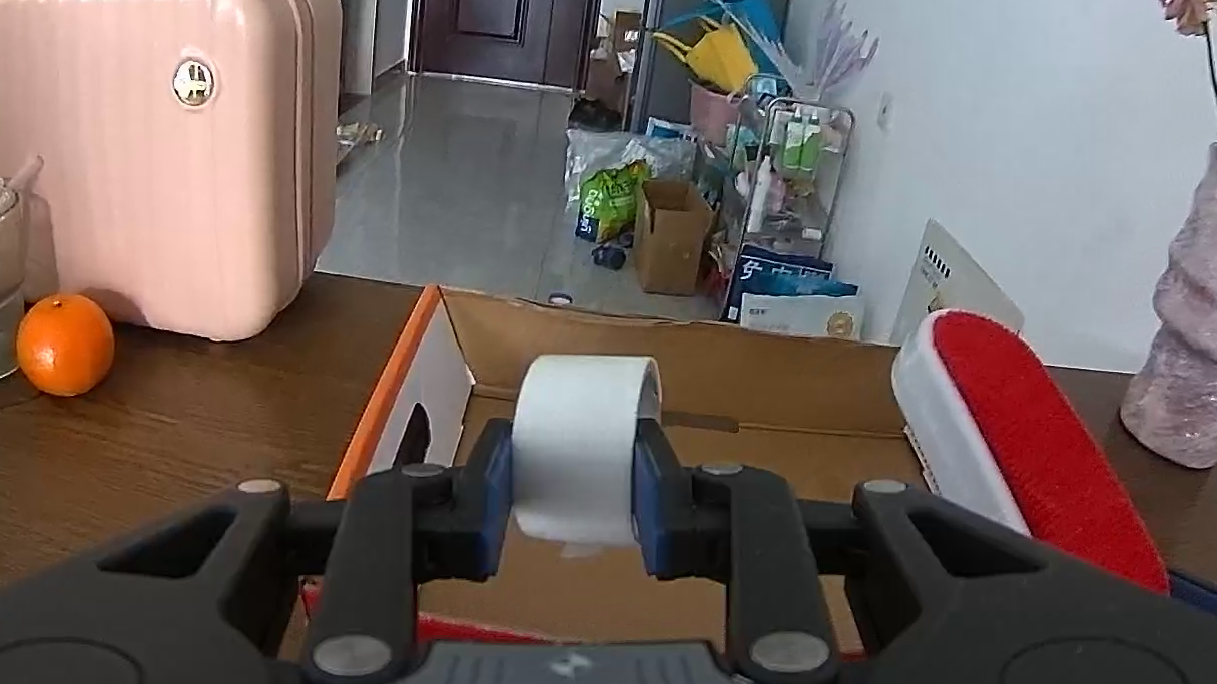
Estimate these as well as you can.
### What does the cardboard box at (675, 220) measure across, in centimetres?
22.6

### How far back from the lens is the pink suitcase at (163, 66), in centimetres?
36.3

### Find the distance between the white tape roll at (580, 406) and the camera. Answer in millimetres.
133

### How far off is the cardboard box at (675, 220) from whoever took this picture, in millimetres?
2234

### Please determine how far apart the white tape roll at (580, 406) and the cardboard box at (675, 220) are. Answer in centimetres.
212.6

